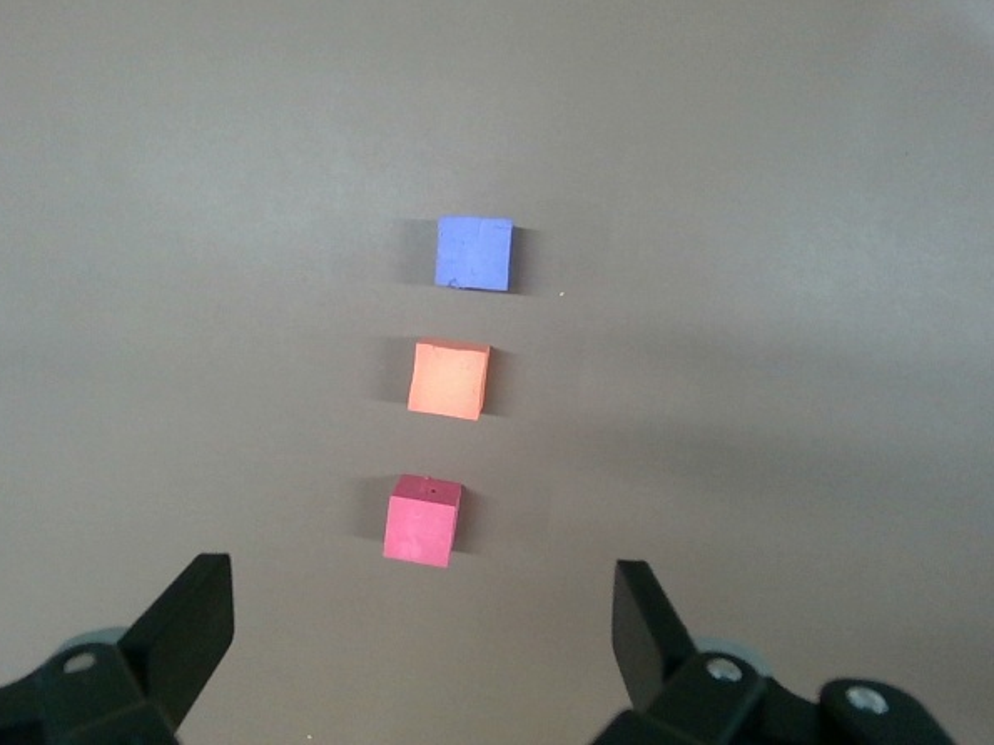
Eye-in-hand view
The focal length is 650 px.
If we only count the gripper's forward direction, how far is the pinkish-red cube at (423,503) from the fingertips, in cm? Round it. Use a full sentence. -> Along the gripper's pointing direction, the pinkish-red cube at (423,503) lies ahead of the fingertips by 41 cm.
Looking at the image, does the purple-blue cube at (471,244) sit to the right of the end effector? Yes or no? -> yes
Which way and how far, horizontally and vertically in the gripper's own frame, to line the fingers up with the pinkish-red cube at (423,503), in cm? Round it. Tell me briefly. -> You'd move 3 cm left and 11 cm down.
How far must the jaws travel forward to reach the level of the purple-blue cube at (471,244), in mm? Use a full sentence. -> Projected onto the approach axis, the distance from the fingertips to the purple-blue cube at (471,244) comes to 393 mm.
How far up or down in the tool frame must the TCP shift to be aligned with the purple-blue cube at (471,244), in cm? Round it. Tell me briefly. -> It's 12 cm up in the gripper's frame.
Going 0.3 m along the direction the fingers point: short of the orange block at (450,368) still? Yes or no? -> yes
